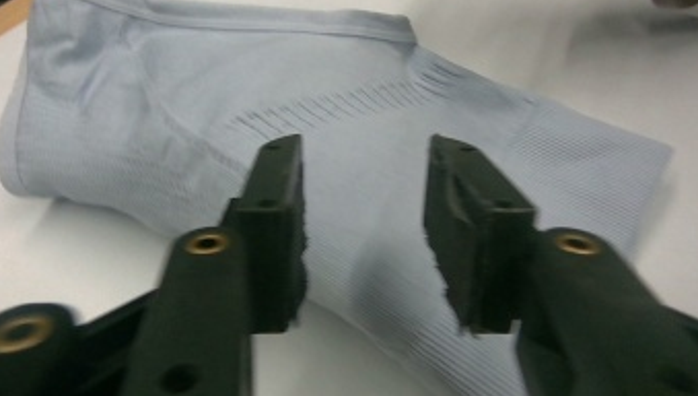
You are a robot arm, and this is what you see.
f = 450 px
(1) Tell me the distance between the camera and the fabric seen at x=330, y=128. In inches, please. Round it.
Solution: Around 8 in
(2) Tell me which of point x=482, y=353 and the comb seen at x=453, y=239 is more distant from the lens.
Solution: I don't see the comb anywhere in the frame.
